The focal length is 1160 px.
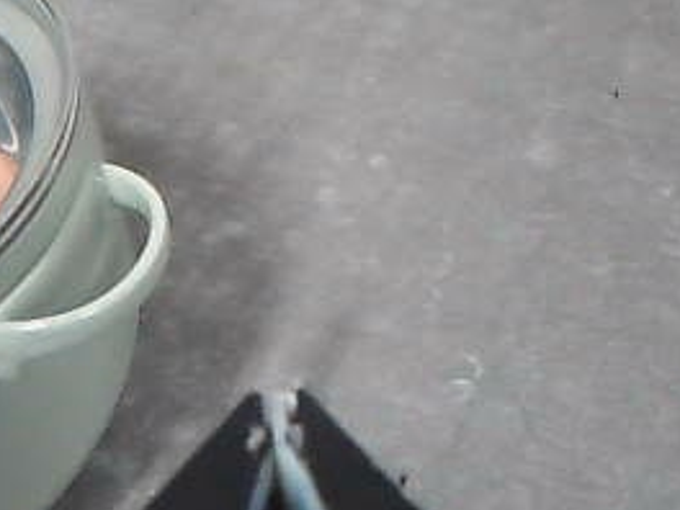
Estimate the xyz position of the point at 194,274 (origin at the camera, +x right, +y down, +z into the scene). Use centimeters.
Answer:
(-6.1, 0.8, 48.7)

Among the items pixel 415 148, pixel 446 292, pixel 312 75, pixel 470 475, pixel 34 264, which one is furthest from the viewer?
pixel 312 75

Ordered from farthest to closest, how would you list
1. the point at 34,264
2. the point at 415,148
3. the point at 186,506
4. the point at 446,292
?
1. the point at 415,148
2. the point at 446,292
3. the point at 34,264
4. the point at 186,506

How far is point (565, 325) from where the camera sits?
0.464m

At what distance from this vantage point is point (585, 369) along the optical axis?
0.449 meters

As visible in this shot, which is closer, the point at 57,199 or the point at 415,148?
the point at 57,199

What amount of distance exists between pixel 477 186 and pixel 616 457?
14.4 cm

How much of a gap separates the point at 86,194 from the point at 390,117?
0.755ft

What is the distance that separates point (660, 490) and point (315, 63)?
27.3 cm

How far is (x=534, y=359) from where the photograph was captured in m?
0.453

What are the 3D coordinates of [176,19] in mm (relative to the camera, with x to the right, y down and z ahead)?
(-87, -126, 609)

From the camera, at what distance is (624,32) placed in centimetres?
58.7

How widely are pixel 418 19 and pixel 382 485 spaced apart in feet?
1.700

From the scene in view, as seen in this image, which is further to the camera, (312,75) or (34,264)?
(312,75)

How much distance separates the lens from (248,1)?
618 millimetres

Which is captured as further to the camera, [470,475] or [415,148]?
[415,148]

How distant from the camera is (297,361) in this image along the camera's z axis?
45.6 centimetres

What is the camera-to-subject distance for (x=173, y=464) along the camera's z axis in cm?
42.5

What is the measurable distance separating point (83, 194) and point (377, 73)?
25.6cm

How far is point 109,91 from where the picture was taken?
0.570m

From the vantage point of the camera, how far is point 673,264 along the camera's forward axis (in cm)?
48.3

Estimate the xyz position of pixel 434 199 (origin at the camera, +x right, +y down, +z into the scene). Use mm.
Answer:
(41, -25, 513)

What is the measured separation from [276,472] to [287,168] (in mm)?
422
